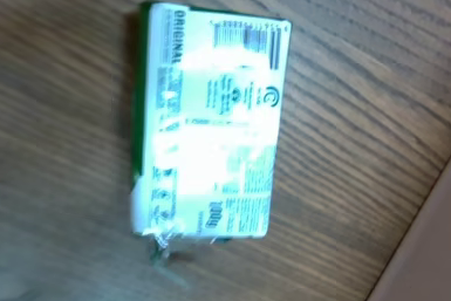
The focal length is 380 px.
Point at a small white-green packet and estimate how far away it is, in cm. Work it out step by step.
Pixel: (213, 53)
Opposite edges: (191, 236), (217, 11)
Apparent span = √((217 - 191)² + (236 - 11)²) = 226 px
Real span ≈ 8.3 cm
Depth = focal length · real span / apparent span = 380 · 8.3 / 226 = 14.0 cm
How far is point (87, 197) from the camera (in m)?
0.17
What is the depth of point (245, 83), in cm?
13.8
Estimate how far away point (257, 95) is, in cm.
14.0
